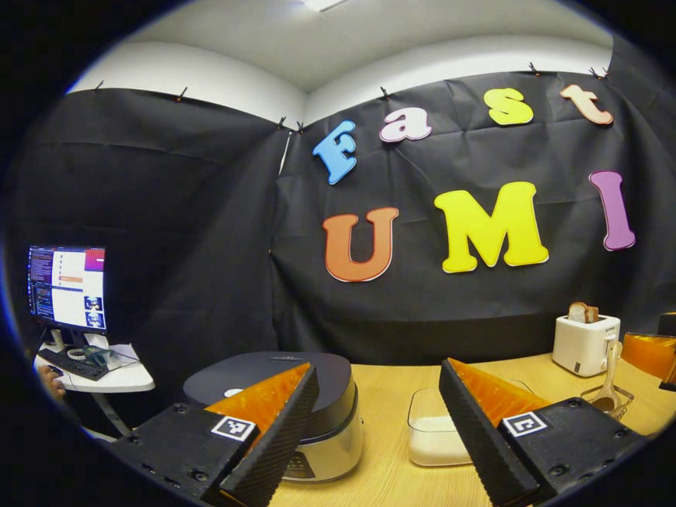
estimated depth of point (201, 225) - 91.1 centimetres
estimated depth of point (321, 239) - 98.9 centimetres
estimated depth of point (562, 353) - 38.4 centimetres
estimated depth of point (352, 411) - 23.1 centimetres
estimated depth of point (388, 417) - 38.3 centimetres
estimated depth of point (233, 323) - 91.2 centimetres
